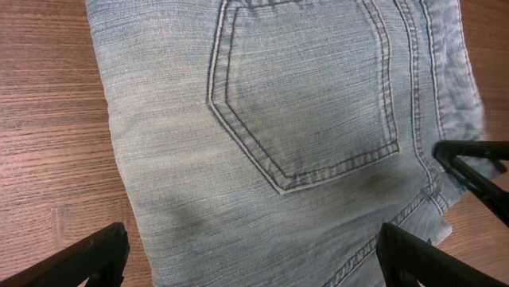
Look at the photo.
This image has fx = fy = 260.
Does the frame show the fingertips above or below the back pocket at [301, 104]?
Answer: below
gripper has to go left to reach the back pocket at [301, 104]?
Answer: no
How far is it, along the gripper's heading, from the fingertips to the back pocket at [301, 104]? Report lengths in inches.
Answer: 5.0in
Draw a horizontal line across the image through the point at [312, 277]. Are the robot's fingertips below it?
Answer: no
